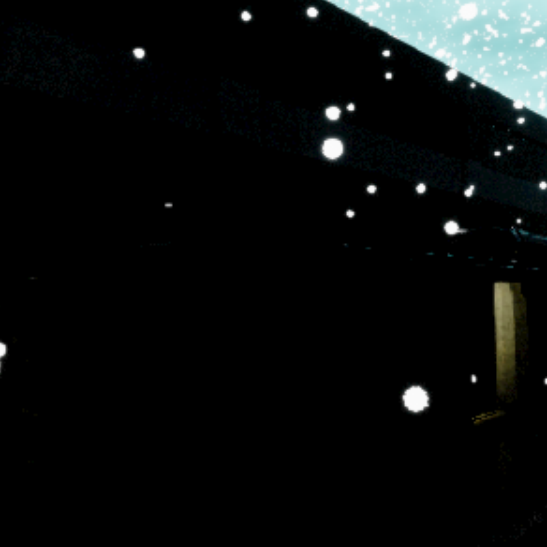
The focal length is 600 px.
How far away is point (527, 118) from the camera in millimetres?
20046

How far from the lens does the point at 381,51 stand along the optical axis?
14.5 metres

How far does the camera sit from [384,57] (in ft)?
47.8

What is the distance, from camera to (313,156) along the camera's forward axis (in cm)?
1312

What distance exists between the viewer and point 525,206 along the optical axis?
20.3 metres

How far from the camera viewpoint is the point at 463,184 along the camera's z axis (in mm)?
17264
